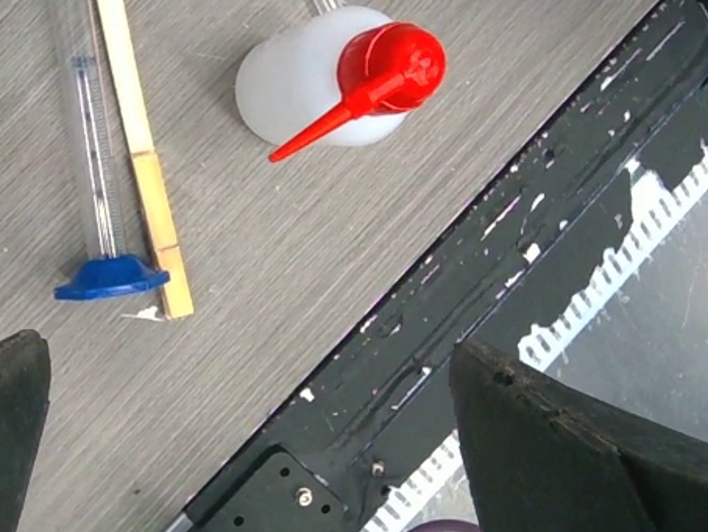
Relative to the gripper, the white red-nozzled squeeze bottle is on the right.
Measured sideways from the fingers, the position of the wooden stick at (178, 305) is 4.0 cm to the left.
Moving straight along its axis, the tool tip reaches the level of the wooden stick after 13.4 cm.
